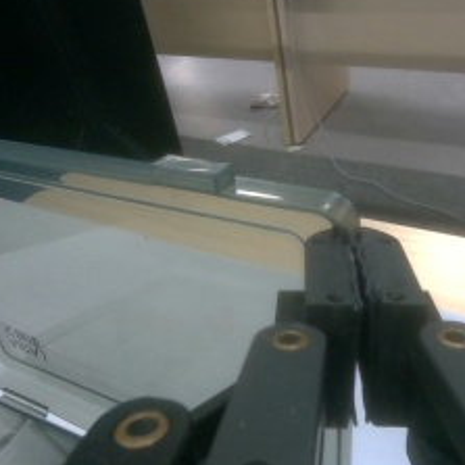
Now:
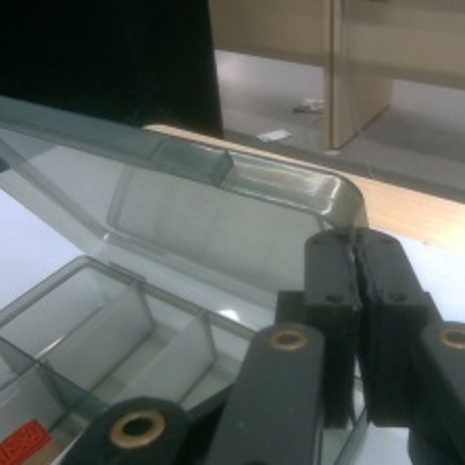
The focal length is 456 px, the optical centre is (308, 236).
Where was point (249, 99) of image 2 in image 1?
[203, 100]
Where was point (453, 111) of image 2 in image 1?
[413, 90]
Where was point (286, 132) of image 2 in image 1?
[245, 132]
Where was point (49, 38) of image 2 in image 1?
out of view
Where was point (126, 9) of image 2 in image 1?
[53, 26]
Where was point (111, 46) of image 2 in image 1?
[43, 68]
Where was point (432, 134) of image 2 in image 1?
[395, 116]
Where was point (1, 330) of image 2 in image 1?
out of view
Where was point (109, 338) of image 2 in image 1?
out of view
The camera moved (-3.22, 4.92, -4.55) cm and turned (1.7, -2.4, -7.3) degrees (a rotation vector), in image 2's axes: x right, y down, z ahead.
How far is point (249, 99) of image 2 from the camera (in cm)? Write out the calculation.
Match in image 1: (203, 100)
Lens distortion: small
Corrected for the turn = (203, 100) rotated by (-1.7, 2.4, 7.3) degrees = (241, 105)
Parallax in x = 241 - 249 = -8 px, too small to triangulate
Depth ≈ 236.0 cm
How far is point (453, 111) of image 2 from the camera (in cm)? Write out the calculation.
Match in image 1: (413, 90)
Lens distortion: small
Corrected for the turn = (413, 90) rotated by (-1.7, 2.4, 7.3) degrees = (449, 119)
Parallax in y = 119 - 111 = 8 px, too small to triangulate
Depth ≈ 219.8 cm
